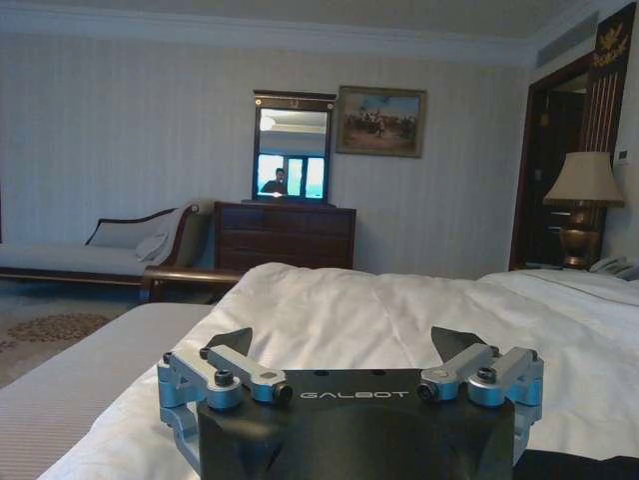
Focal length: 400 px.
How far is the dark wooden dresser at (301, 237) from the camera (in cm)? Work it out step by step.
Actual size ≈ 113.2 cm
Edge pixels: (215, 236), (354, 239)
Size in pixels = sqrt((354 - 215)^2 + (239 - 236)^2) = 139 px
Distance = focal length * actual size / size in pixels = 400 * 113.2 / 139 = 325.8 cm
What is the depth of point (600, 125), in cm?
262.8
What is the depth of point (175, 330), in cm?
136.9
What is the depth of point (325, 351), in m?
0.803
